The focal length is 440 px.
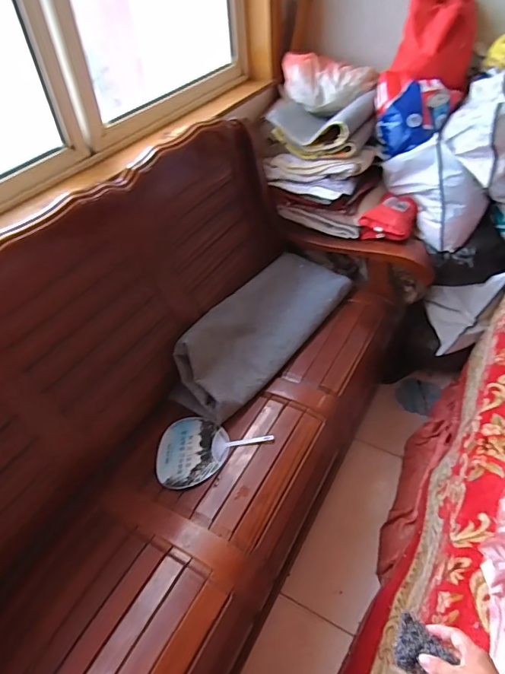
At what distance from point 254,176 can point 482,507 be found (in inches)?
44.42

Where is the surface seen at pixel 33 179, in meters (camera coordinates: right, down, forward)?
(-0.527, -0.377, 1.049)

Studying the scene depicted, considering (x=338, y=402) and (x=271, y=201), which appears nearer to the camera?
(x=338, y=402)

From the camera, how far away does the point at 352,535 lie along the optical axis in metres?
1.249

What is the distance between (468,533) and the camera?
86.6cm

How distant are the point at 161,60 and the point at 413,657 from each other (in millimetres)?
2099

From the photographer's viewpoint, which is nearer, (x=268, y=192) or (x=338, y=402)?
(x=338, y=402)

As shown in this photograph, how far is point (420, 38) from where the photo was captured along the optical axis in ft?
4.370

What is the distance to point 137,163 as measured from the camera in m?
1.122

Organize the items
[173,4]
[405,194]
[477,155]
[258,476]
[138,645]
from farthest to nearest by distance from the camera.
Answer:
[173,4], [405,194], [477,155], [258,476], [138,645]

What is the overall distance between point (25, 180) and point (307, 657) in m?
1.341

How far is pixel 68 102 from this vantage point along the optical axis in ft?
3.456

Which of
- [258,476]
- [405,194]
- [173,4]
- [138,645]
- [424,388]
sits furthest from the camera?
[173,4]

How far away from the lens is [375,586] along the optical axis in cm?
117.7

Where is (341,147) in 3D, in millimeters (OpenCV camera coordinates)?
(284, -607, 1399)

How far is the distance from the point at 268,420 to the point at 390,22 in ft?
4.772

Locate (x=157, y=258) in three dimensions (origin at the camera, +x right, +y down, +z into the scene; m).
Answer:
(-0.256, -0.211, 1.173)

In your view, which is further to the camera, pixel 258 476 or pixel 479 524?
pixel 258 476

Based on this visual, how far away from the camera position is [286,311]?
143.2cm

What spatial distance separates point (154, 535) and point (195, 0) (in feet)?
6.622

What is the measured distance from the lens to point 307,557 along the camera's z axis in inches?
47.24

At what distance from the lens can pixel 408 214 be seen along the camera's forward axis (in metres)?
1.409

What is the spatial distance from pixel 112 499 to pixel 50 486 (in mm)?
148
